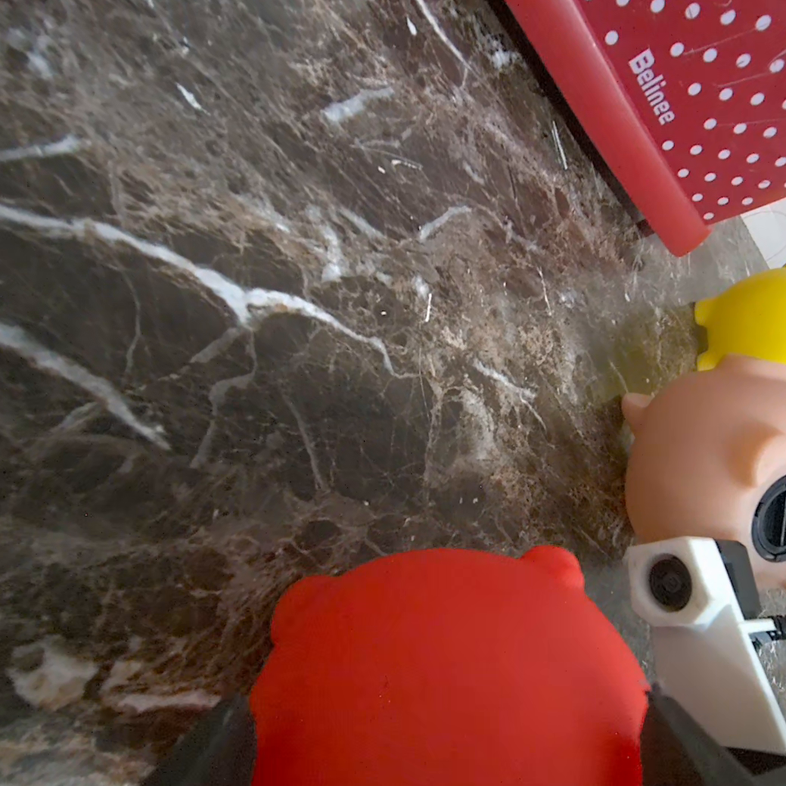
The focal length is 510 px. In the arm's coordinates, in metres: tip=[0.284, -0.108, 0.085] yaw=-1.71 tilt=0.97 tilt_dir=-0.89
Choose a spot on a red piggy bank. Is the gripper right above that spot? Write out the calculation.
Red piggy bank: pixel (448, 700)
Where the gripper would land: (426, 719)
Gap right in the picture ≈ 0.005 m
Gap up in the picture ≈ 0.002 m
Picture right, in the arm's axes = (cos(yaw), sin(yaw)) = (cos(-1.71), sin(-1.71)) = (-0.139, -0.990)
Picture up, in the arm's axes = (-sin(yaw), cos(yaw)) = (0.990, -0.139)
Move = gap right × picture right + gap up × picture up = 0.005 × (-0.139, -0.990) + 0.002 × (0.990, -0.139) = (0.001, -0.005) m
Goal = tip + move = (0.284, -0.108) + (0.001, -0.005) = (0.285, -0.113) m
Length of the move = √(0.001² + (-0.005)²) = 0.005 m
Lined up (within 0.02 m)? 0.005 < 0.02, so yes
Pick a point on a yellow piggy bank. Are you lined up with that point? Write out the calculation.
Yellow piggy bank: pixel (781, 316)
Where the gripper would land: (426, 719)
Gap right in the picture ≈ 0.374 m
Gap up in the picture ≈ 0.188 m
Picture right, in the arm's axes = (cos(yaw), sin(yaw)) = (cos(-1.71), sin(-1.71)) = (-0.139, -0.990)
Picture up, in the arm's axes = (-sin(yaw), cos(yaw)) = (0.990, -0.139)
Move = gap right × picture right + gap up × picture up = 0.374 × (-0.139, -0.990) + 0.188 × (0.990, -0.139) = (0.134, -0.396) m
Goal = tip + move = (0.284, -0.108) + (0.134, -0.396) = (0.418, -0.504) m
Length of the move = √(0.134² + (-0.396)²) = 0.418 m
Lined up (within 0.02 m)? 0.418 ≥ 0.02, so no
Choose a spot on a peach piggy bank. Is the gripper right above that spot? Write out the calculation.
Peach piggy bank: pixel (746, 467)
Where the gripper would land: (426, 719)
Gap right in the picture ≈ 0.198 m
Gap up in the picture ≈ 0.062 m
Picture right, in the arm's axes = (cos(yaw), sin(yaw)) = (cos(-1.71), sin(-1.71)) = (-0.139, -0.990)
Picture up, in the arm's axes = (-sin(yaw), cos(yaw)) = (0.990, -0.139)
Move = gap right × picture right + gap up × picture up = 0.198 × (-0.139, -0.990) + 0.062 × (0.990, -0.139) = (0.034, -0.205) m
Goal = tip + move = (0.284, -0.108) + (0.034, -0.205) = (0.318, -0.313) m
Length of the move = √(0.034² + (-0.205)²) = 0.208 m
Lined up (within 0.02 m)? 0.208 ≥ 0.02, so no
